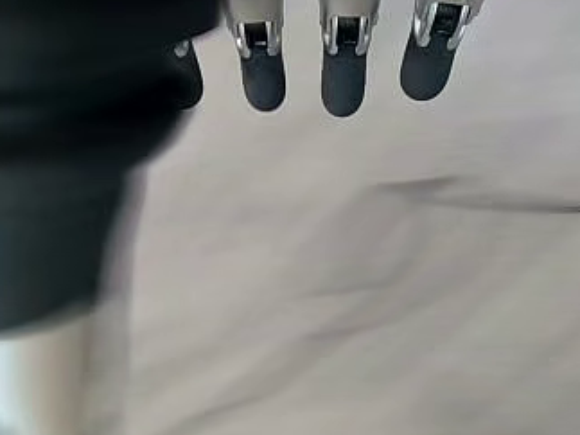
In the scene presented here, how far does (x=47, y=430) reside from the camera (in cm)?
11.1

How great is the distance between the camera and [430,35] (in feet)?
0.555

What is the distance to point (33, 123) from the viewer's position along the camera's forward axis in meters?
0.047

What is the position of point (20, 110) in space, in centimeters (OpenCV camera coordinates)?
(-2.2, -0.9, 4.6)

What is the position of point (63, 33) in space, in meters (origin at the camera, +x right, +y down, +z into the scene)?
(-0.018, -0.014, 0.045)

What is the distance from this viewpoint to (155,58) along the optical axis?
0.178 feet

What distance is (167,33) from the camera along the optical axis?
0.055 m

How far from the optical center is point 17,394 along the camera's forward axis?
101 mm

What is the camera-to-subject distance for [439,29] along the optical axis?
0.537 feet

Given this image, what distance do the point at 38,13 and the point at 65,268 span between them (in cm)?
2.5

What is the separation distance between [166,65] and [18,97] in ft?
0.050

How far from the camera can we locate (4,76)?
0.044 metres

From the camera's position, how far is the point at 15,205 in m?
0.049

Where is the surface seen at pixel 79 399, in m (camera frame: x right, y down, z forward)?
(-0.041, 0.036, 0.111)
